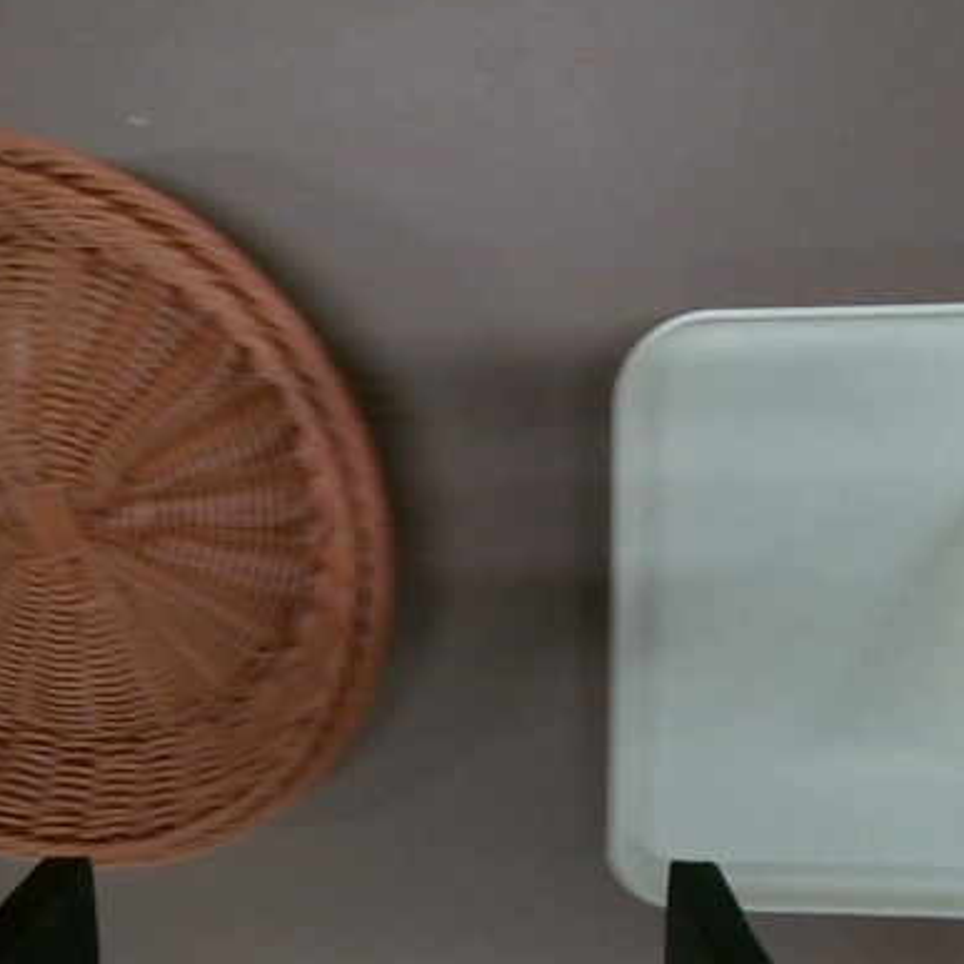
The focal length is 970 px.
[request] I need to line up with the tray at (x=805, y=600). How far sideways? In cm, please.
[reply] 15.4 centimeters to the right
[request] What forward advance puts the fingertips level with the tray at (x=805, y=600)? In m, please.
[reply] 0.233 meters
